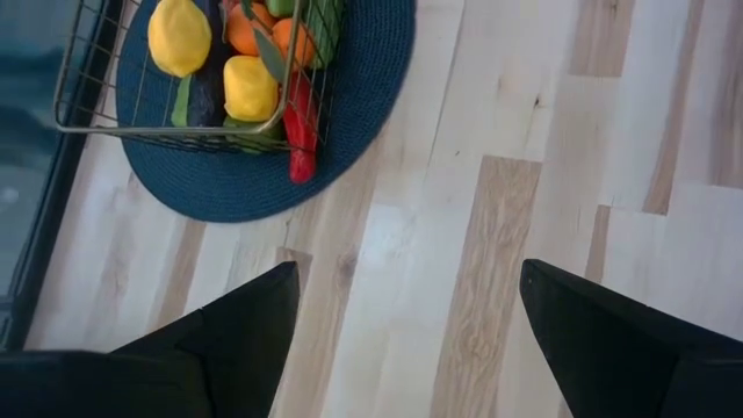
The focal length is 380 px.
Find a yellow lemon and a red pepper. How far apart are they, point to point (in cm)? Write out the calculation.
Yellow lemon: pixel (251, 86), depth ≈ 31.3 cm
Red pepper: pixel (300, 114), depth ≈ 32.9 cm
Difference in the image plane ≈ 4.3 cm
Depth difference = 32.9 - 31.3 = 1.6 cm
Distance = √(difference in the image plane² + depth difference²) = √(4.3² + 1.6²) = 4.6 cm
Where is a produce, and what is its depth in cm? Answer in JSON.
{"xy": [240, 36], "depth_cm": 32.1}
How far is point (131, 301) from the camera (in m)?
0.416
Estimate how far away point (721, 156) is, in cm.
26.1
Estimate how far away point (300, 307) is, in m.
0.349
